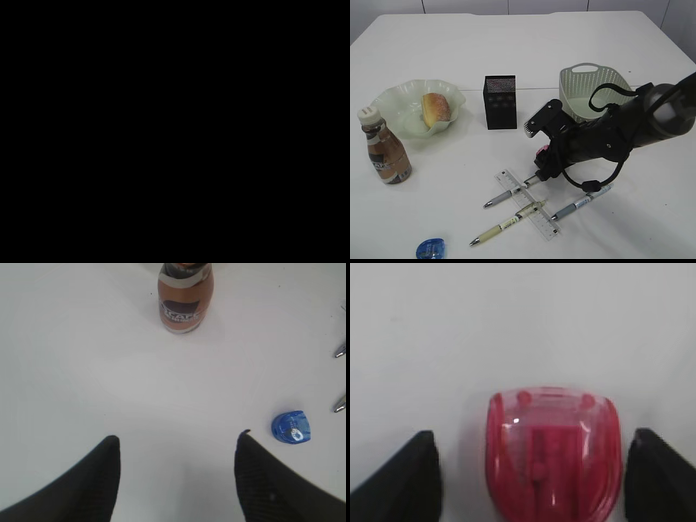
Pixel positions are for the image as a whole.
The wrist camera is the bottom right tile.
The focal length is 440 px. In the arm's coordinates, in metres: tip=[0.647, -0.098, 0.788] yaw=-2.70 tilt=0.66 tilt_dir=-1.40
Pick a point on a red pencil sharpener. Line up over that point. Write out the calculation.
Red pencil sharpener: at (552, 467)
Spot straight below the gripper: (531, 443)
Error right in the picture ≈ 0.005 m
Error up in the picture ≈ -0.007 m
Picture right, in the arm's axes = (cos(yaw), sin(yaw)) = (cos(-2.70), sin(-2.70)) = (-0.904, -0.427)
Picture up, in the arm's axes = (-sin(yaw), cos(yaw)) = (0.427, -0.904)
Move = error right · picture right + error up · picture up = 0.005 · (-0.904, -0.427) + (-0.007) · (0.427, -0.904) = (-0.008, 0.004) m
Goal = tip + move = (0.647, -0.098) + (-0.008, 0.004) = (0.639, -0.094) m
Length of the move = √((-0.008)² + 0.004²) = 0.009 m
Lined up already (within 0.02 m)? 0.009 < 0.02, so yes
